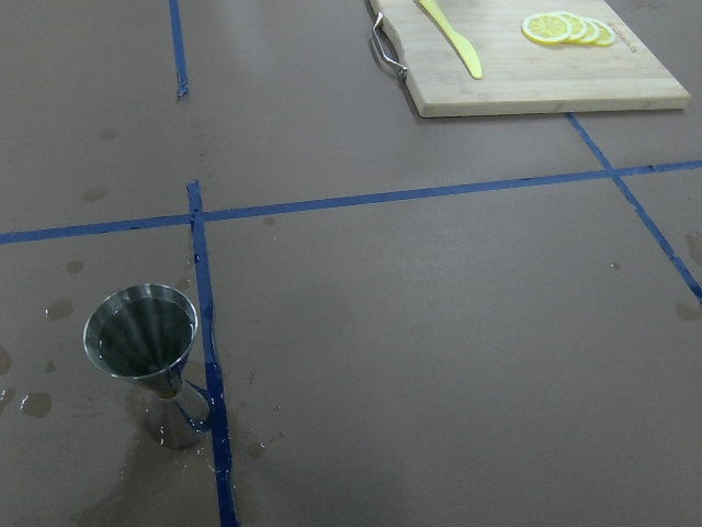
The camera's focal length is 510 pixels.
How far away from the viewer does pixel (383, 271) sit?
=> Roughly 40.3 cm.
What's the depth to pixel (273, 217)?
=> Around 42.1 cm.
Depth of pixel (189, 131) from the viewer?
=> That's 46.8 cm.
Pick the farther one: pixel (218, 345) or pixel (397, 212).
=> Pixel (397, 212), I'd say.
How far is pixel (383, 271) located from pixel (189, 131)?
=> Roughly 22.5 cm in a straight line.
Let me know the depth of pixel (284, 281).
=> Its depth is about 38.6 cm.
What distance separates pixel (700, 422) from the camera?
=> It's roughly 36.2 cm from the lens.
